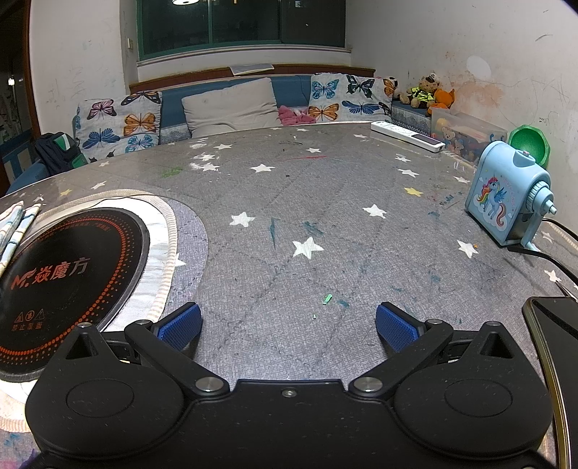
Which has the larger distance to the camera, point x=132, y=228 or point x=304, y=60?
Point x=304, y=60.
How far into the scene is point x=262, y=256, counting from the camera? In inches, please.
7.9 inches.
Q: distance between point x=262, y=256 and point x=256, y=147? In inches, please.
10.1 inches.
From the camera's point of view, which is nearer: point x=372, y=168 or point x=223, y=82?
Point x=372, y=168.
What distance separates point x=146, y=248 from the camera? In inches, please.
8.4 inches.
